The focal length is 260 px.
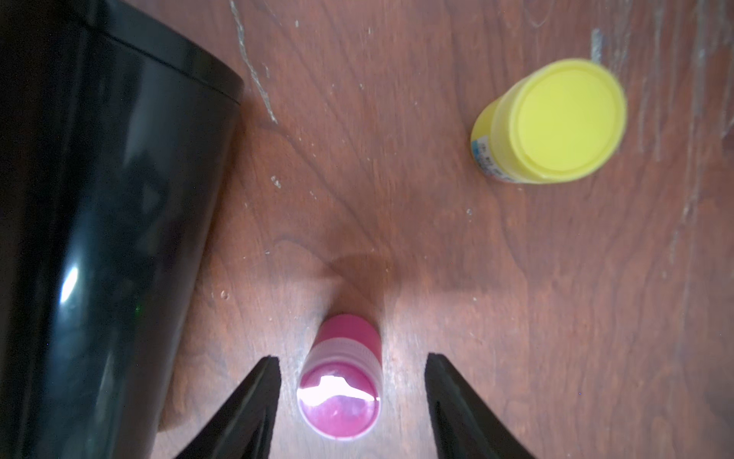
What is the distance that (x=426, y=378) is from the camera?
10.6 cm

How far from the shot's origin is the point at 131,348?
8.8 centimetres

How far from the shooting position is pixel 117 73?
0.073m

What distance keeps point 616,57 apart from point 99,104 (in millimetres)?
181

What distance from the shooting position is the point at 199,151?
8.8cm

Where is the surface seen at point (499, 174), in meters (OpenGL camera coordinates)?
(0.055, 0.019, -0.099)

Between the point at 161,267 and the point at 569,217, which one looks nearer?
the point at 161,267

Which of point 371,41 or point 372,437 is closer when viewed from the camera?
point 371,41

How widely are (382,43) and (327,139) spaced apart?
0.043 meters

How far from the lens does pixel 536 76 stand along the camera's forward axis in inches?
3.04

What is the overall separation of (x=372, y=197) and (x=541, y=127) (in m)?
0.064

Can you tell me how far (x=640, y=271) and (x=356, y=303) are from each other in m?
0.125

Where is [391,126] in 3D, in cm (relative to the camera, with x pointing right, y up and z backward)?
(1.5, 4.1, -11.2)

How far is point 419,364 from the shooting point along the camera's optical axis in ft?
0.410

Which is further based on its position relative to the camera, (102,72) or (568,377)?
(568,377)

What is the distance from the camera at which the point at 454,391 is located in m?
0.078

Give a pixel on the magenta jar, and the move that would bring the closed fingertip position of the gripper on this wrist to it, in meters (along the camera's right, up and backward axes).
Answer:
(339, 397), offset (-0.007, -0.006, 0.004)

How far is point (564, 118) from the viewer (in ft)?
0.251
